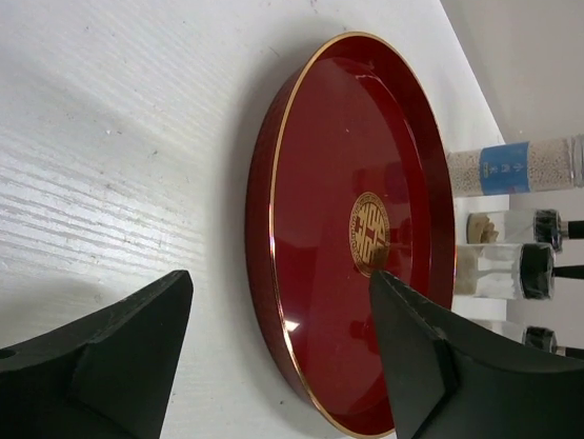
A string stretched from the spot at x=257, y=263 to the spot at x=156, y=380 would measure 110mm.
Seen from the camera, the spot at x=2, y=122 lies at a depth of 139mm.
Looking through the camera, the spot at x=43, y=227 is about 147mm away.
